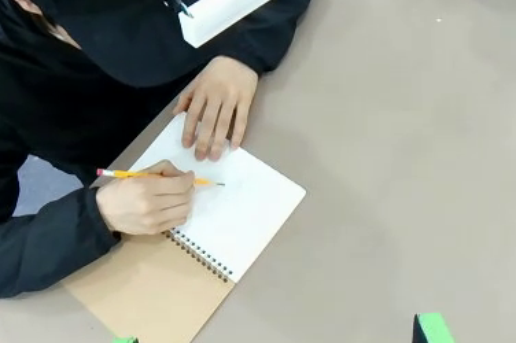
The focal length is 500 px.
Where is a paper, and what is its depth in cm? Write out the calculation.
Position in the image: (238, 216)
Opposite edges: (177, 235), (244, 150)
Size in pixels = sqrt((244 - 177)^2 + (235 - 150)^2) = 108 px
Actual size: about 13.6 cm
Depth = focal length * actual size / size in pixels = 500 * 13.6 / 108 = 63.0 cm
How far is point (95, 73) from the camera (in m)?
0.624
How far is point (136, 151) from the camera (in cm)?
66.0
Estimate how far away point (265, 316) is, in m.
0.551
